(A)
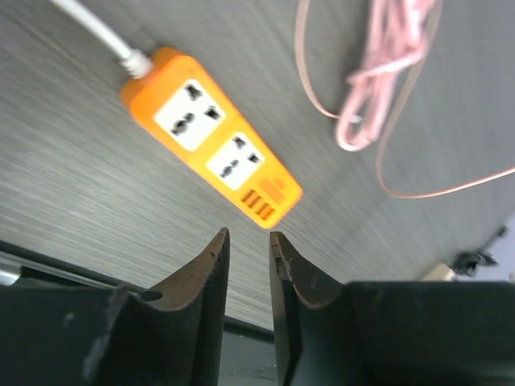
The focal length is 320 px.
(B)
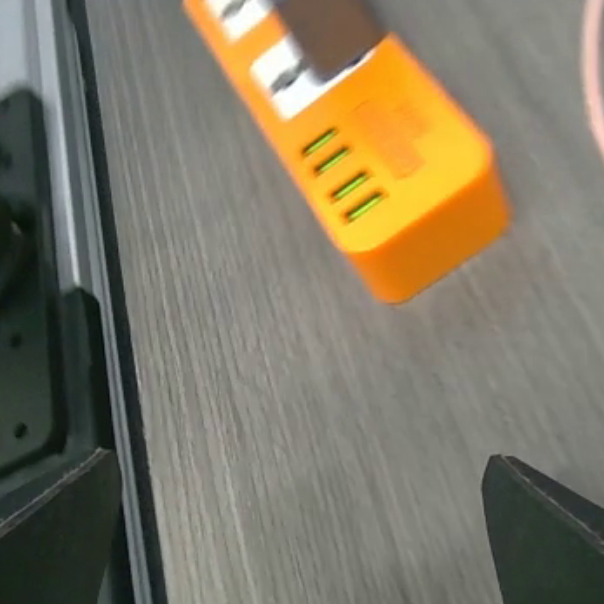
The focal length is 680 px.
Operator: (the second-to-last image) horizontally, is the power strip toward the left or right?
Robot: left
